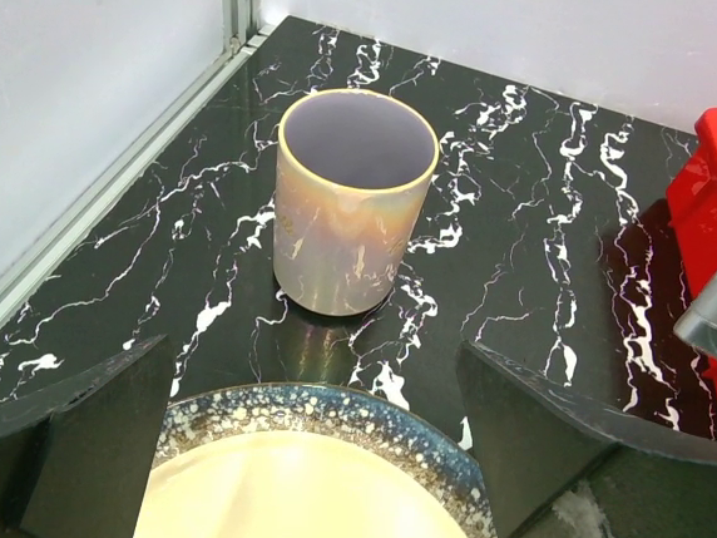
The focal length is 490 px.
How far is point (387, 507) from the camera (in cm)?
25.2
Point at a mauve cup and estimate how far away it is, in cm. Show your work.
Position in the image: (356, 151)
Opposite edges: (349, 313), (361, 90)
Apparent size = √((361 − 349)² + (313 − 90)²) = 223 px
True size ≈ 13.5 cm
Distance from the camera = focal length × true size ÷ apparent size = 490 × 13.5 ÷ 223 = 29.7 cm
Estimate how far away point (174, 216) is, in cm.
36.6
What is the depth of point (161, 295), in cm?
32.4
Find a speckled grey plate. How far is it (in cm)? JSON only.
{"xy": [360, 418], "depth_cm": 27.4}
